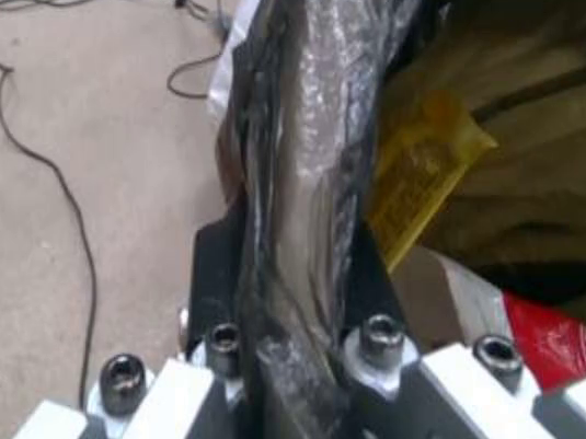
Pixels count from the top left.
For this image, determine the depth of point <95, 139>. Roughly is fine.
Approximately 105 centimeters
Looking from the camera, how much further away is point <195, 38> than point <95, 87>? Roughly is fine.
Approximately 23 centimeters
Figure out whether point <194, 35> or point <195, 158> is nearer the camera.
Point <195, 158>
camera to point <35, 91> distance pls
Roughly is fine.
Approximately 115 centimeters
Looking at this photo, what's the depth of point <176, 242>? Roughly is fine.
Approximately 88 centimeters
